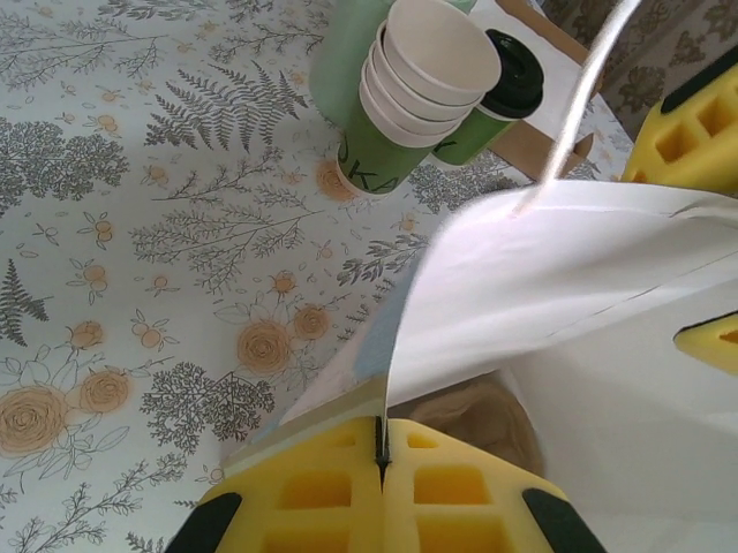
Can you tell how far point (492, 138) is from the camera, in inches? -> roughly 16.9 inches
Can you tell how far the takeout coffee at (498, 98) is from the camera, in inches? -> roughly 14.9 inches
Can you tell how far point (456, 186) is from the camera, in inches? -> roughly 18.8 inches
